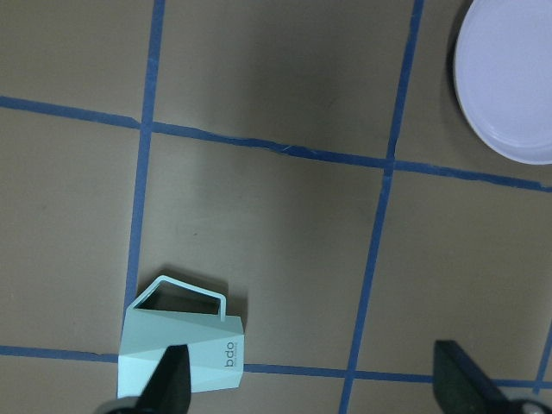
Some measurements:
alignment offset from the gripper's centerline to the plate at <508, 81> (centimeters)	right by 22 / up by 16
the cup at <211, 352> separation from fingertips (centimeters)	22
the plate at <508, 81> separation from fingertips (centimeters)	38
